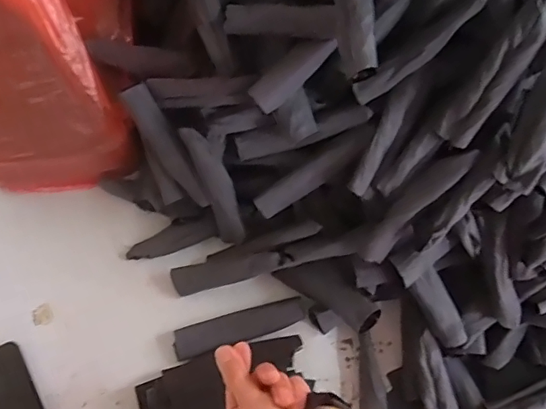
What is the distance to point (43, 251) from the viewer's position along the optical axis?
2.055 feet

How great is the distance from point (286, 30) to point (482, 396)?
1.426ft

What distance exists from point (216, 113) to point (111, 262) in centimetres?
23.0

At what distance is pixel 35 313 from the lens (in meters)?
0.603

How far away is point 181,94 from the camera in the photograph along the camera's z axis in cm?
54.4

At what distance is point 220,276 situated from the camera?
592 millimetres

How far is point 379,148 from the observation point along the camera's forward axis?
1.645ft

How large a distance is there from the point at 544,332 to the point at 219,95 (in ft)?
1.402

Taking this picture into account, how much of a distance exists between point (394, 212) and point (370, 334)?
0.171m

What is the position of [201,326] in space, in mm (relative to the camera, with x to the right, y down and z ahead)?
(-82, 140, 590)

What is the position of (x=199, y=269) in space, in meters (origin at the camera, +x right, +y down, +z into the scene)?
(-0.087, 0.077, 0.605)

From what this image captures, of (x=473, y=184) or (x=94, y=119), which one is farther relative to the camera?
(x=94, y=119)

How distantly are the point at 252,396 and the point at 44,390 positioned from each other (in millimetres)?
285

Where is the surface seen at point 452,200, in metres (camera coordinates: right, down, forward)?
(0.173, -0.003, 0.495)

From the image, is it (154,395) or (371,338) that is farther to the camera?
(371,338)

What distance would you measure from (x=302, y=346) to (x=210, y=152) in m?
0.244

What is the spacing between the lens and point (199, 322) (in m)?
0.594

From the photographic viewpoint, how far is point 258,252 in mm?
586

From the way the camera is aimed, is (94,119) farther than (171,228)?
No

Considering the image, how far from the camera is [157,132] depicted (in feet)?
1.830

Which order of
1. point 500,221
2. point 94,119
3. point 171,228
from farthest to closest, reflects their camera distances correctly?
1. point 171,228
2. point 94,119
3. point 500,221

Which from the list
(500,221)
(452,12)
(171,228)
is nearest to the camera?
(452,12)

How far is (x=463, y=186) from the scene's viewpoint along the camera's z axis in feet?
1.629
